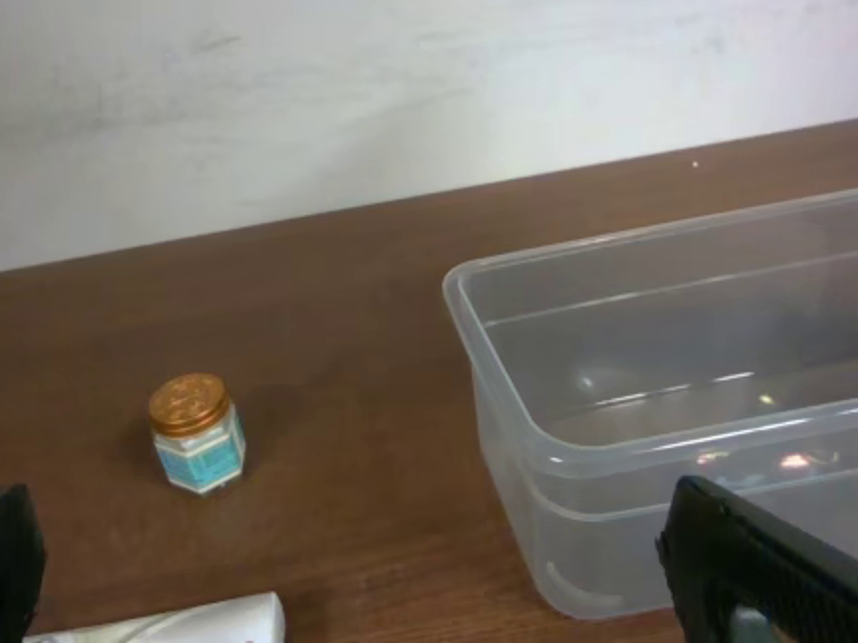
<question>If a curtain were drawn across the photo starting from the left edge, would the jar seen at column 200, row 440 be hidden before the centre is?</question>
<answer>yes</answer>
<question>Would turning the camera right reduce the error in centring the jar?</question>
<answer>no</answer>
